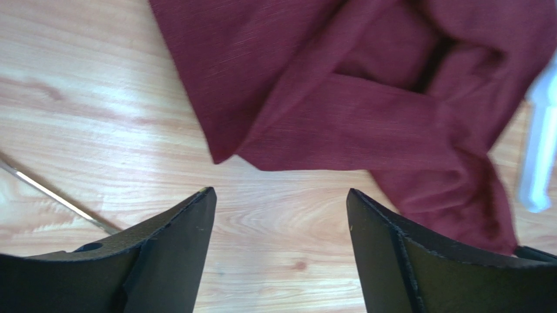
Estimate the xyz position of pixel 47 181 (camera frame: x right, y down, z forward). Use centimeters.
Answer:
(-17.2, 1.6, 20.4)

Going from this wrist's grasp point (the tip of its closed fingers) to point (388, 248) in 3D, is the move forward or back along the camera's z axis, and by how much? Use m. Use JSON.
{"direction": "back", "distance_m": 0.057}

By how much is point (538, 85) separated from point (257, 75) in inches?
14.29

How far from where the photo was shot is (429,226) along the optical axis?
0.350m

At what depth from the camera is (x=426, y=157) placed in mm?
272

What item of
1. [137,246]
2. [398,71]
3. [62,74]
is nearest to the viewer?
[137,246]

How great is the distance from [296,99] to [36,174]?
0.195 metres

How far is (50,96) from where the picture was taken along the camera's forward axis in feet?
0.620

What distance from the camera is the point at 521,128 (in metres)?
0.376

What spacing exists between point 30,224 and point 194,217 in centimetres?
18.2

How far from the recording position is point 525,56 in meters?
0.307

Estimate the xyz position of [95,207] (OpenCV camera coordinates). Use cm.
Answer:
(-14.8, 3.8, 22.1)

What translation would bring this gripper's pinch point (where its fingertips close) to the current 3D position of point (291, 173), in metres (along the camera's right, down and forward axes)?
(0.010, -0.005, 0.125)

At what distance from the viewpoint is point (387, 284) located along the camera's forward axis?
0.306 ft

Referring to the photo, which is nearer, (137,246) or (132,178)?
(137,246)

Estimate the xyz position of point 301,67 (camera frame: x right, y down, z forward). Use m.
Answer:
(0.014, -0.068, 0.210)

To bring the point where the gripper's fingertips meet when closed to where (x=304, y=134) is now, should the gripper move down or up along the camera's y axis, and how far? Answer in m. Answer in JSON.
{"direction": "up", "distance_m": 0.040}

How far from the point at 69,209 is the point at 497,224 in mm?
444

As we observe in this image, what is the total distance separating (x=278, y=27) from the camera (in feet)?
0.662

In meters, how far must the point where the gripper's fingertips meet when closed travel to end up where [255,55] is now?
0.107

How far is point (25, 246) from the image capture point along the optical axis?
8.36 inches

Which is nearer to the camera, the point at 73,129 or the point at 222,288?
the point at 73,129

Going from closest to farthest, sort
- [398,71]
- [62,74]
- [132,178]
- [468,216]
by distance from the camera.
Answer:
[62,74], [132,178], [398,71], [468,216]

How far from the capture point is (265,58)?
0.202 metres

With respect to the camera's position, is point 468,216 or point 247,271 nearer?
point 247,271

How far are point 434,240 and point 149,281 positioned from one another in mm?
81

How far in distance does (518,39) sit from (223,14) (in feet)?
0.998
